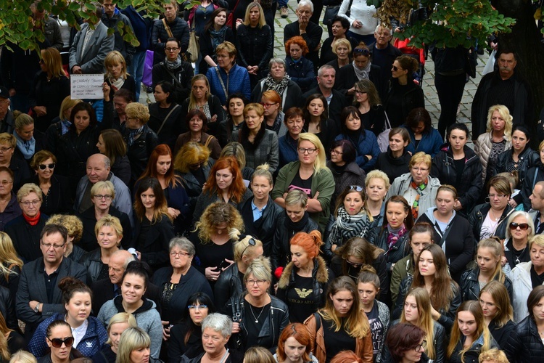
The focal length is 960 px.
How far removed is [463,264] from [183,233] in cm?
333

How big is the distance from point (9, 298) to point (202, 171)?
124 inches

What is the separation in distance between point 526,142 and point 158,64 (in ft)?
17.5

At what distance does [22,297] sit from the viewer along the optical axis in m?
9.62

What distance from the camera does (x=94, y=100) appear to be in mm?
12898

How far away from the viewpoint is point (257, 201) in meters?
10.9

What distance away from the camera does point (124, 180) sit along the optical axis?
464 inches

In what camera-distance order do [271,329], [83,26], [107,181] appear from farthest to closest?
[83,26], [107,181], [271,329]

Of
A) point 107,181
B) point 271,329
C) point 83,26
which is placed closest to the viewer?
point 271,329

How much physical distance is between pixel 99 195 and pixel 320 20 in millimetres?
9804

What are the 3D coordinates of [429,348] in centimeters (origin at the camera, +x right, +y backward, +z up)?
(145, -887, -154)

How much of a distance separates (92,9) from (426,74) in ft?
29.4

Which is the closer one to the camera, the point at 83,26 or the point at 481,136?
the point at 481,136

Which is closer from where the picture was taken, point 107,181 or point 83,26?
point 107,181

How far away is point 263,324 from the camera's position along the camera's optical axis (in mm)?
9203

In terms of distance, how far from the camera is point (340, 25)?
14.9 meters

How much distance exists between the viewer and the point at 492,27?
1136 centimetres

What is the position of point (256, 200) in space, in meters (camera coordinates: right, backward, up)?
(-0.18, -10.95, -0.21)

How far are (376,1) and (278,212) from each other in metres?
2.95

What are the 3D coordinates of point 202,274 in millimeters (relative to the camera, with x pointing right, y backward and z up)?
(-723, -9914, -963)

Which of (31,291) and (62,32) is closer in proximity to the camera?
(31,291)

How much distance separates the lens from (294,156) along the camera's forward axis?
12250mm

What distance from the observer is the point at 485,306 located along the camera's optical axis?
9.02 meters
